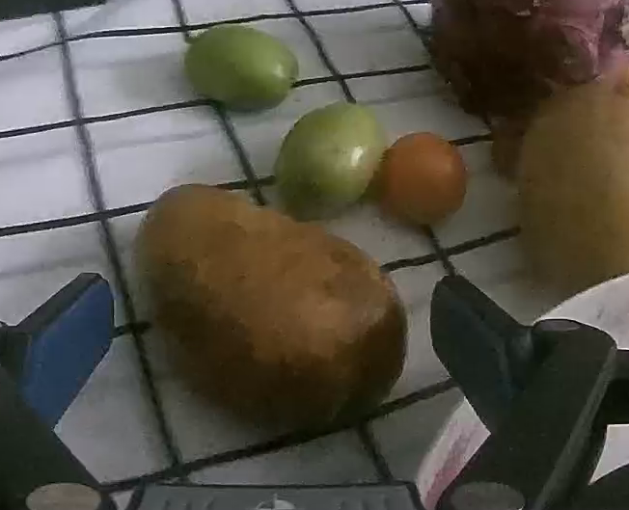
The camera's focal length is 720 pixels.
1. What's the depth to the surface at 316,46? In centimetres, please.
About 26.0 centimetres.
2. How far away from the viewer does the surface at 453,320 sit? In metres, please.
About 0.132 metres.
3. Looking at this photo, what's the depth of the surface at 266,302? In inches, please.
About 6.0 inches.
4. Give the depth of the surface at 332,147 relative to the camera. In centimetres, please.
About 20.0 centimetres.
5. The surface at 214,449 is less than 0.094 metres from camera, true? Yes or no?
No.
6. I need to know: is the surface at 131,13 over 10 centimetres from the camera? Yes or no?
Yes.
